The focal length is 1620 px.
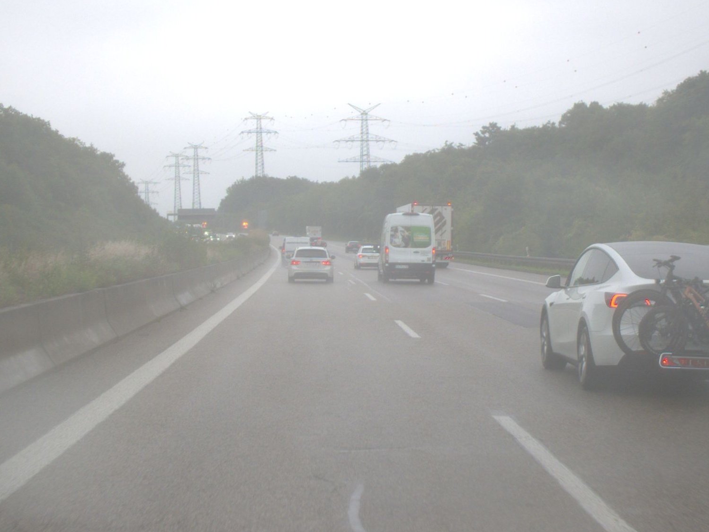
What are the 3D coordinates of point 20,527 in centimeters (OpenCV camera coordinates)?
(-180, 140, 874)

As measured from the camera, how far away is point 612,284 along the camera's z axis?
15.1 m

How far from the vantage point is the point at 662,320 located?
14.7 metres

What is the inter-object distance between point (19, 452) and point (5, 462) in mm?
460

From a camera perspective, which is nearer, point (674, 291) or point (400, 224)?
point (674, 291)

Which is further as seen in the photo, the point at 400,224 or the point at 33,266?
the point at 400,224

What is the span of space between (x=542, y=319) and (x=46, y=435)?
482cm

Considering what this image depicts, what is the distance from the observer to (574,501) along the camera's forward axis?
9954mm

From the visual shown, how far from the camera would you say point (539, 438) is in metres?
13.3

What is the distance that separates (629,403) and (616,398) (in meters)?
0.14

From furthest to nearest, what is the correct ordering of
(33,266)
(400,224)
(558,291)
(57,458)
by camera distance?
(400,224)
(33,266)
(558,291)
(57,458)

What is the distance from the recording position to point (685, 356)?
49.6ft

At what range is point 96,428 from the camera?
13.5 meters

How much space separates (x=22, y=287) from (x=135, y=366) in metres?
1.78

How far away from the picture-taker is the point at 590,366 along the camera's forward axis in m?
15.2

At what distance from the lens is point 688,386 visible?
49.2ft

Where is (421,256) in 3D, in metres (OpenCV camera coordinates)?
(2.54, -0.36, 61.28)

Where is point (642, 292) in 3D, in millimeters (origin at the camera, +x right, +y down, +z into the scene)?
(2615, 233, 14777)

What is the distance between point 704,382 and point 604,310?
1.24m

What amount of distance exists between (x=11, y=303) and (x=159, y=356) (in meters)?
5.10

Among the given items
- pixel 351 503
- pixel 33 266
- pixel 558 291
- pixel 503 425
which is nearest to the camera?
pixel 351 503

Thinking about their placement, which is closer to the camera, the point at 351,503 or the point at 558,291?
the point at 351,503

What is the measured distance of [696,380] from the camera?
15.0 m
